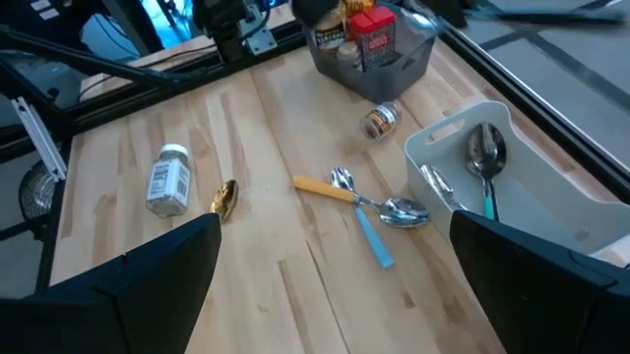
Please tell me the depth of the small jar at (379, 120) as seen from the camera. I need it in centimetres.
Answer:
45.6 centimeters.
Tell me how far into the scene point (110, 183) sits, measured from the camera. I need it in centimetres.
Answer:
53.8 centimeters.
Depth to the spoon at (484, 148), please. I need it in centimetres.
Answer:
39.0 centimeters.
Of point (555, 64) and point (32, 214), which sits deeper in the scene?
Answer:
Point (555, 64).
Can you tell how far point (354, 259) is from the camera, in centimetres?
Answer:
39.1 centimeters.
